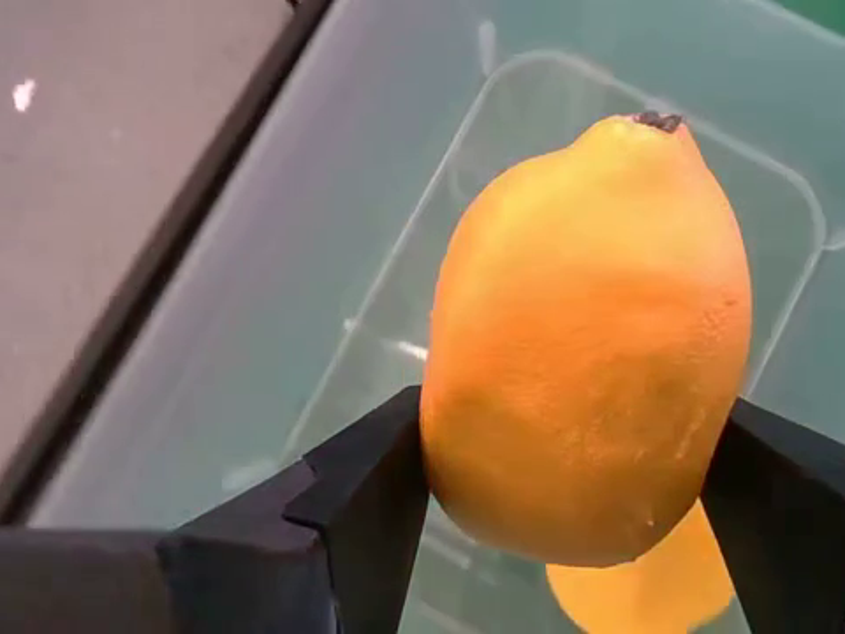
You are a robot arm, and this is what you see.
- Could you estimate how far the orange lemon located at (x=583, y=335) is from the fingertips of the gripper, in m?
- 0.04 m
